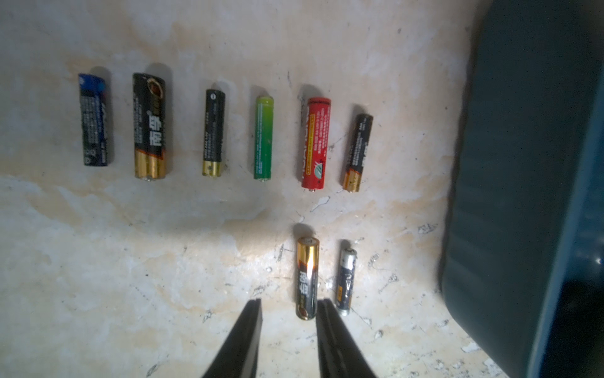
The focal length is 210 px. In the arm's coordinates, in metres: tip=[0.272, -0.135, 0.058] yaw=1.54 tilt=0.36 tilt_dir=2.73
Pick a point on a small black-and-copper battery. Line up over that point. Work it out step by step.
Small black-and-copper battery: pixel (307, 243)
Spot straight below the gripper: (285, 260)
Offset right in the picture ≈ 0.013 m
Offset up in the picture ≈ 0.014 m
Picture right, in the arm's axes = (cos(yaw), sin(yaw)) = (cos(1.54), sin(1.54)) = (0.031, 1.000)
Picture up, in the arm's axes = (-sin(yaw), cos(yaw)) = (-1.000, 0.031)
Move = offset right × picture right + offset up × picture up = 0.013 × (0.031, 1.000) + 0.014 × (-1.000, 0.031) = (-0.014, 0.013) m
Goal = tip + move = (0.272, -0.135) + (-0.014, 0.013) = (0.258, -0.122) m
Length of the move = √((-0.014)² + 0.013²) = 0.019 m
Lined up before moving (within 0.02 m)? 0.019 < 0.02, so yes
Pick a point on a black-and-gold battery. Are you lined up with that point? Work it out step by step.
Black-and-gold battery: pixel (363, 120)
Spot straight below the gripper: (285, 260)
Offset right in the picture ≈ 0.044 m
Offset up in the picture ≈ 0.083 m
Picture right, in the arm's axes = (cos(yaw), sin(yaw)) = (cos(1.54), sin(1.54)) = (0.031, 1.000)
Picture up, in the arm's axes = (-sin(yaw), cos(yaw)) = (-1.000, 0.031)
Move = offset right × picture right + offset up × picture up = 0.044 × (0.031, 1.000) + 0.083 × (-1.000, 0.031) = (-0.082, 0.047) m
Goal = tip + move = (0.272, -0.135) + (-0.082, 0.047) = (0.190, -0.088) m
Length of the move = √((-0.082)² + 0.047²) = 0.095 m
Lined up (within 0.02 m)? 0.095 ≥ 0.02, so no
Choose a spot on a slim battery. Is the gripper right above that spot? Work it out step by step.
Slim battery: pixel (91, 83)
Spot straight below the gripper: (285, 260)
Offset right in the picture ≈ -0.095 m
Offset up in the picture ≈ 0.097 m
Picture right, in the arm's axes = (cos(yaw), sin(yaw)) = (cos(1.54), sin(1.54)) = (0.031, 1.000)
Picture up, in the arm's axes = (-sin(yaw), cos(yaw)) = (-1.000, 0.031)
Move = offset right × picture right + offset up × picture up = -0.095 × (0.031, 1.000) + 0.097 × (-1.000, 0.031) = (-0.100, -0.092) m
Goal = tip + move = (0.272, -0.135) + (-0.100, -0.092) = (0.172, -0.227) m
Length of the move = √((-0.100)² + (-0.092)²) = 0.136 m
Lined up (within 0.02 m)? 0.136 ≥ 0.02, so no
